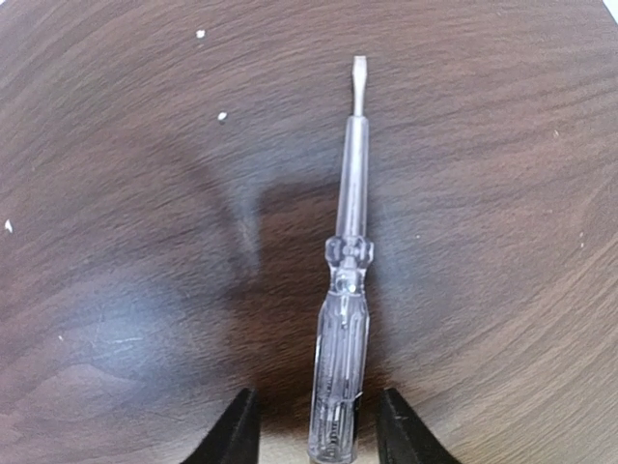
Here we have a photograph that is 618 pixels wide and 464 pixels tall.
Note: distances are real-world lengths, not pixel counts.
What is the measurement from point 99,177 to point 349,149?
0.294 feet

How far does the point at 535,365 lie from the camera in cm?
9.7

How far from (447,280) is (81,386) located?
14.2cm

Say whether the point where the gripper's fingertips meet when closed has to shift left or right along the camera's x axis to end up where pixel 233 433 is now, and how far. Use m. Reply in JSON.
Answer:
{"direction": "left", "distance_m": 0.021}

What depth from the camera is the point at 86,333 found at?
0.321ft

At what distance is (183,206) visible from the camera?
101mm

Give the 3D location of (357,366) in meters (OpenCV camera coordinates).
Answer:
(0.013, 0.040, 0.090)

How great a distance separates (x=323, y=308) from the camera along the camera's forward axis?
97 mm

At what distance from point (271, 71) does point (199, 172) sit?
0.043m

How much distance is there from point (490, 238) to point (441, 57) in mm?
69

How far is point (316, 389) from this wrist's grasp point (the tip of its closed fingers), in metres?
0.006

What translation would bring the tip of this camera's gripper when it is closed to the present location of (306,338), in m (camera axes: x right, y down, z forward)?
(-0.004, -0.021, 0.006)

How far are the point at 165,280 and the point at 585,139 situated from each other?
0.575ft

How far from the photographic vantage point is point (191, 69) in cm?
10.5

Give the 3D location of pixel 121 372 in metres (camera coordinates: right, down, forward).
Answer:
(-0.070, 0.052, 0.097)

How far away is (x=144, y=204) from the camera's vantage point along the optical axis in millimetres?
101

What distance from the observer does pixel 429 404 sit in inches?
3.81

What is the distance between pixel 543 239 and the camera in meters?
0.101

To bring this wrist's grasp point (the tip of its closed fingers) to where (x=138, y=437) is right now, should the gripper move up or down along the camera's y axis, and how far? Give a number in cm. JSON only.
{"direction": "down", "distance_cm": 2.5}

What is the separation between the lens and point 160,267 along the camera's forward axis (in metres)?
0.100

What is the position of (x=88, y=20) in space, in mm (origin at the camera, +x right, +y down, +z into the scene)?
(-107, -99, 107)

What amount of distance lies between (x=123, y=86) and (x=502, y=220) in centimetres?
14.9
